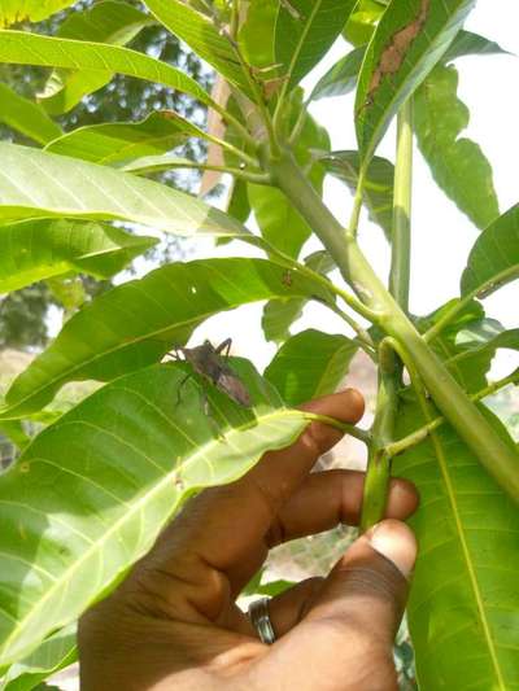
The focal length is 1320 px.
measured depth of the green mango leaf seen at (354, 60): 595mm
camera depth of the silver ring on finger: 569mm
lens-to-spot at (379, 192) distance: 630mm
camera-to-spot at (448, 337) distance: 561mm
farther item, the spot at (201, 590) vs the spot at (112, 7): the spot at (112, 7)
